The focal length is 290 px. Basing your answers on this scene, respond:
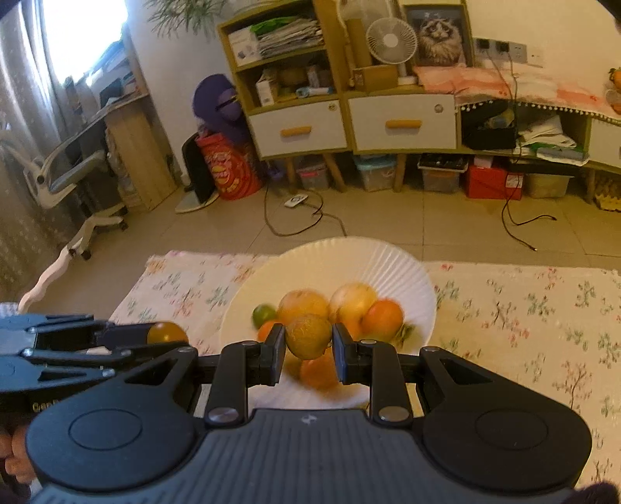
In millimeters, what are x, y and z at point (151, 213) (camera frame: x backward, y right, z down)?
(-1576, -964, -313)

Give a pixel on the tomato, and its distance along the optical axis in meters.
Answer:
(167, 332), 0.170 meters

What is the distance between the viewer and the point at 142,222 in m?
1.518

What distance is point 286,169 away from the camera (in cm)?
116.0

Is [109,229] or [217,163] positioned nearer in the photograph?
[217,163]

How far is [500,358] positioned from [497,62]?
1115mm

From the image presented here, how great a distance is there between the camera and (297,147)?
3.403ft

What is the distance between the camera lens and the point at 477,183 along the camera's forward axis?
88.3cm

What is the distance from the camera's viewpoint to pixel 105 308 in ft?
3.240

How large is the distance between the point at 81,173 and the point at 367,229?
1.586 metres

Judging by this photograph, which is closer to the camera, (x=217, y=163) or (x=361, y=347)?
(x=361, y=347)

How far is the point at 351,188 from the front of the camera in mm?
1154

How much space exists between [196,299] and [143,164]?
5.097 feet

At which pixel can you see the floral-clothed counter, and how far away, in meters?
(524, 310), 0.239 meters

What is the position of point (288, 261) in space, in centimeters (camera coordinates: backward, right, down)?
(-34.1, -2.3, -0.3)

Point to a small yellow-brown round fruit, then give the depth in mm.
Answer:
(309, 335), 132 mm

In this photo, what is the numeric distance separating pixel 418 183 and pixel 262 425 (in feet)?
3.846

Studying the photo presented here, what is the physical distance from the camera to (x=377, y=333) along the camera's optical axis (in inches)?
8.64

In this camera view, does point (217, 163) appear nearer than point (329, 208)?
No

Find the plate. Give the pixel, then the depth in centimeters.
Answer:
(388, 256), 29.8 centimeters

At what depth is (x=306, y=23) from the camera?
27.37 inches
